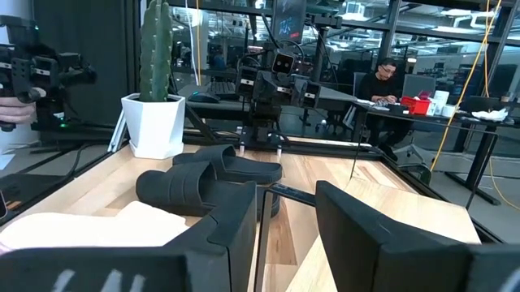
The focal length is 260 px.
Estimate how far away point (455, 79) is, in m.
3.913
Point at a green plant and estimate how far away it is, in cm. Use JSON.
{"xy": [156, 28], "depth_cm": 56.2}
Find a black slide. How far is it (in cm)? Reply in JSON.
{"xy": [239, 169], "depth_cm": 56.1}
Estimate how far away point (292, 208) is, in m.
0.485
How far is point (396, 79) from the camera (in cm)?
333.7
